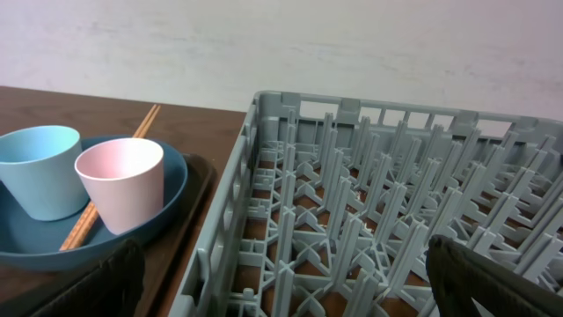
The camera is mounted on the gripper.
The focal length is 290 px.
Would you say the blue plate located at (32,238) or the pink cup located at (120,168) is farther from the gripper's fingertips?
the blue plate
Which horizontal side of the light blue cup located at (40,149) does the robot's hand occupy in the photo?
right
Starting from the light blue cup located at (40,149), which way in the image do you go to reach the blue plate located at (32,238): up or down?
down
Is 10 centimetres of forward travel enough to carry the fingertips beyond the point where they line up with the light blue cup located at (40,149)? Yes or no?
no
